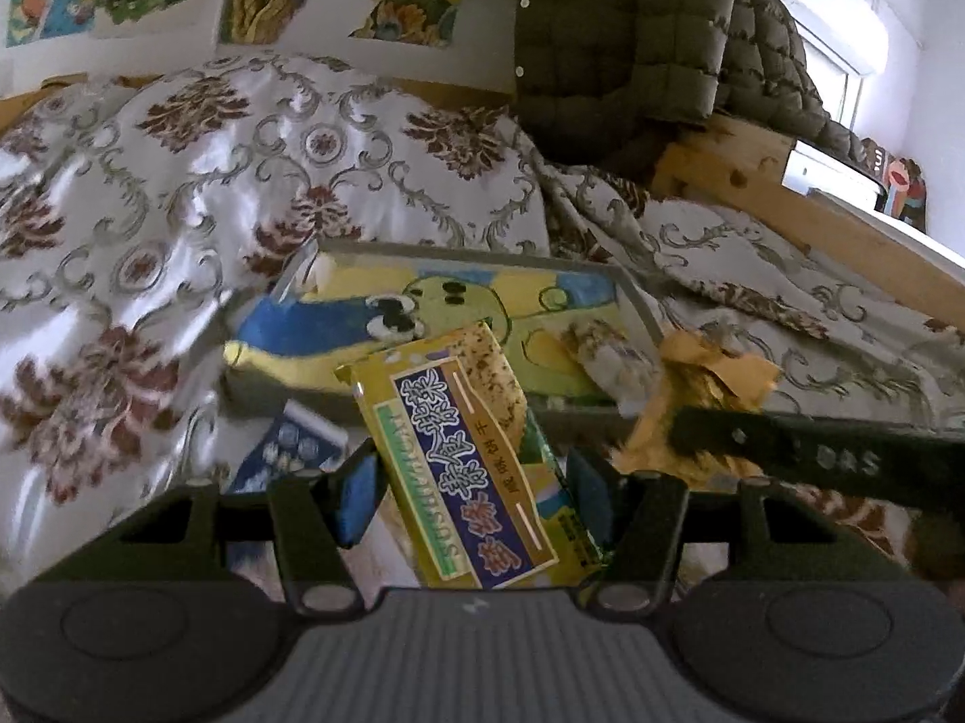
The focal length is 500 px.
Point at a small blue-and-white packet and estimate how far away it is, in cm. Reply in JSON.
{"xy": [299, 444], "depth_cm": 28.1}
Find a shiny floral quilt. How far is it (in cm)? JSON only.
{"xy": [134, 240], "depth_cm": 43.1}
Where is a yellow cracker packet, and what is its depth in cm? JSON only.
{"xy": [465, 471], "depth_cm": 13.2}
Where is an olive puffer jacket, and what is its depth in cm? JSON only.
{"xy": [641, 17], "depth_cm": 67.7}
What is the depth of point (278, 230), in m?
0.534
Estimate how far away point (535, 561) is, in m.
0.121
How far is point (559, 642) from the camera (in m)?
0.051
